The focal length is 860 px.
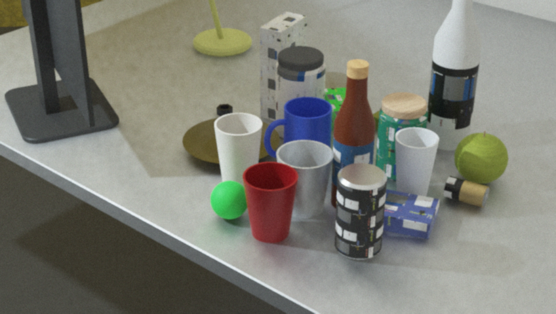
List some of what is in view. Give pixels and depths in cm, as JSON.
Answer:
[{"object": "box", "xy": [410, 214], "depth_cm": 124.2}, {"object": "bottle", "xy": [353, 124], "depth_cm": 122.0}, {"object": "monitor", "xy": [70, 62], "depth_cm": 135.9}, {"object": "cup", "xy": [238, 145], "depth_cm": 127.8}]

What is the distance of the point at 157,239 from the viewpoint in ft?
4.172

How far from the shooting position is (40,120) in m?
1.524

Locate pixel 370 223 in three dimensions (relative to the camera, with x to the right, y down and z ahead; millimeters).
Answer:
(125, 89, 1158)

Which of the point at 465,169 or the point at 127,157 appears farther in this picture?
the point at 127,157

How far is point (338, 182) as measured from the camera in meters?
1.153

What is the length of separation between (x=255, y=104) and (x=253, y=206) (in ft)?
1.436

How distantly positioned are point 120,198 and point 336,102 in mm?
428

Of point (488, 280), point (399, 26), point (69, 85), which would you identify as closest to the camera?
point (488, 280)

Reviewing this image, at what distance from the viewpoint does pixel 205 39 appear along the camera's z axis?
5.985 feet

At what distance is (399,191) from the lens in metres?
1.319

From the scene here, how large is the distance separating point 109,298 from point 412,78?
0.931 meters

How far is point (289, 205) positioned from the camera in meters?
1.199

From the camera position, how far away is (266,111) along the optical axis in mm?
1543

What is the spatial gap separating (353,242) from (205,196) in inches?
10.69

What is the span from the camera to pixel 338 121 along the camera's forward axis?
1234mm

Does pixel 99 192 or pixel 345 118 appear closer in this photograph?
pixel 345 118

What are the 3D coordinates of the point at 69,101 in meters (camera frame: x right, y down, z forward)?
(-0.383, -0.102, 1.587)
